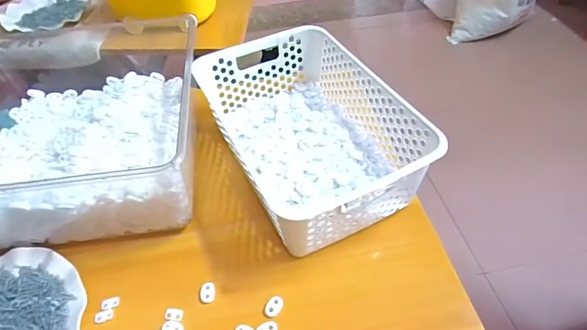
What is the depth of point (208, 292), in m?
0.430
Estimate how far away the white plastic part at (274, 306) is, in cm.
41.7
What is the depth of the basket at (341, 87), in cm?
51.8
